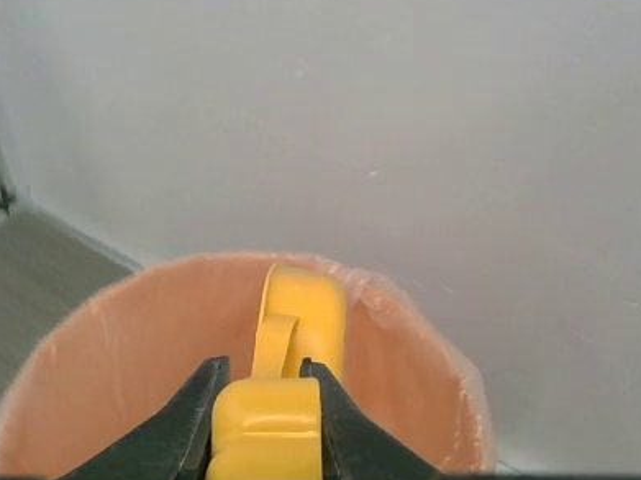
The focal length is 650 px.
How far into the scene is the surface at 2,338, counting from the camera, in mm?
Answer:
622 millimeters
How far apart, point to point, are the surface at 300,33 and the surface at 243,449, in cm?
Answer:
38.0 centimeters
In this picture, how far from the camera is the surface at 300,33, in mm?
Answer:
446 millimeters
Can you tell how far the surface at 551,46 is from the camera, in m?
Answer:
0.368 meters
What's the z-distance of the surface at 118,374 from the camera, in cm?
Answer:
36.2 centimeters
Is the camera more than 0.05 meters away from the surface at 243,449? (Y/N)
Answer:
Y
